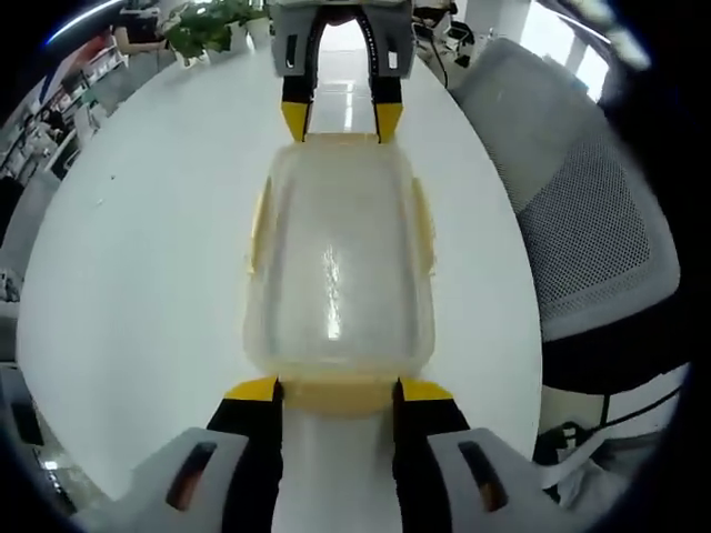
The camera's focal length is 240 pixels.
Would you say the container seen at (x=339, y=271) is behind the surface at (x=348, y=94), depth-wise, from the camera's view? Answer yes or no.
No.
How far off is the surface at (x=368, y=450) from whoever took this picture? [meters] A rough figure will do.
The surface at (x=368, y=450) sits about 0.13 m away.
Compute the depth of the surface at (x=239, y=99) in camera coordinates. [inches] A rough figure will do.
Roughly 12 in.
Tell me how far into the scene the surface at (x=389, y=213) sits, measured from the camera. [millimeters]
Roughly 164 mm from the viewpoint.
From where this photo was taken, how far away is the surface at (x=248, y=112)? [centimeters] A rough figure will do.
The surface at (x=248, y=112) sits about 27 cm away.
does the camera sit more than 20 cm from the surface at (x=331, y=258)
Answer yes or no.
No.
